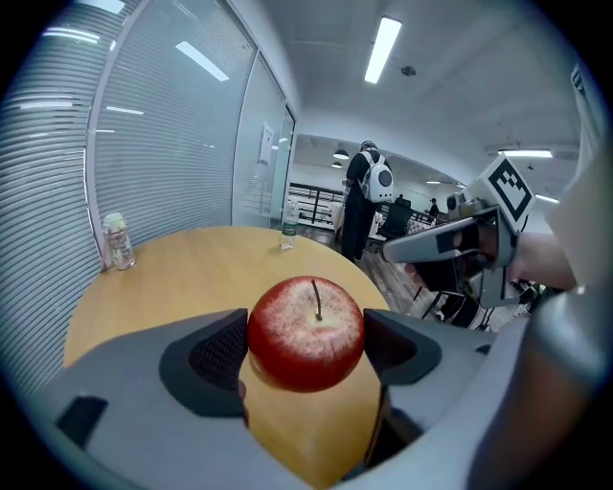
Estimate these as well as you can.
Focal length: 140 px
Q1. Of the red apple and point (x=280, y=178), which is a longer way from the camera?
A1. point (x=280, y=178)

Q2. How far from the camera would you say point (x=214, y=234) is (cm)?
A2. about 64.7 cm

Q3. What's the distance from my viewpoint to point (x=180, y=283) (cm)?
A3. about 32.7 cm

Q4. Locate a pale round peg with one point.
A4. not in this picture

